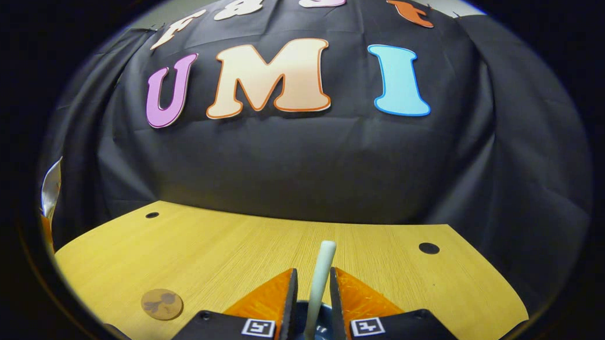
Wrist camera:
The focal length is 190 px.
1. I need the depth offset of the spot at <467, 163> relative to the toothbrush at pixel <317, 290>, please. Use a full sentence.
Behind the toothbrush at pixel <317, 290>, at a greater camera distance, sits the spot at <467, 163>, by 32.0 cm.
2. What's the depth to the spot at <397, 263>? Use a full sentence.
The spot at <397, 263> has a depth from the camera of 29.0 cm.
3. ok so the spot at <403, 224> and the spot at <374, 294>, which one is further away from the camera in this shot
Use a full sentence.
Between the spot at <403, 224> and the spot at <374, 294>, the greater distance from the camera belongs to the spot at <403, 224>.
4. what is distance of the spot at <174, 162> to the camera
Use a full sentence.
The depth of the spot at <174, 162> is 53.5 cm.
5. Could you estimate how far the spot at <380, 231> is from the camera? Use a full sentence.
The spot at <380, 231> sits 44.0 cm from the camera.
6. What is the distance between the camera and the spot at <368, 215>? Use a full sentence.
The estimated depth of the spot at <368, 215> from the camera is 49.6 cm.
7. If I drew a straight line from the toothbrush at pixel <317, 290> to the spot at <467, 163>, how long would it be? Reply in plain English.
Straight-line distance, the toothbrush at pixel <317, 290> to the spot at <467, 163>: 63.2 cm.
